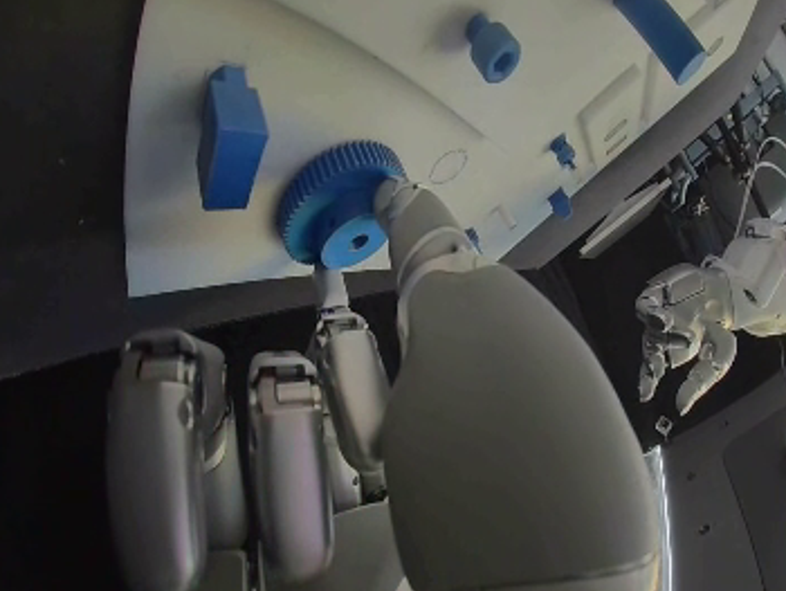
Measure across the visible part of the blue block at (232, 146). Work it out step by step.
Physical size ≈ 3.1 cm
Edges: (226, 210), (241, 69)
Apparent size = √((241 − 226)² + (210 − 69)²) = 142 px
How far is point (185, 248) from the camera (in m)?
0.104
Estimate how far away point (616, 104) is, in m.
0.165
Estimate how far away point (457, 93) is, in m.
0.110
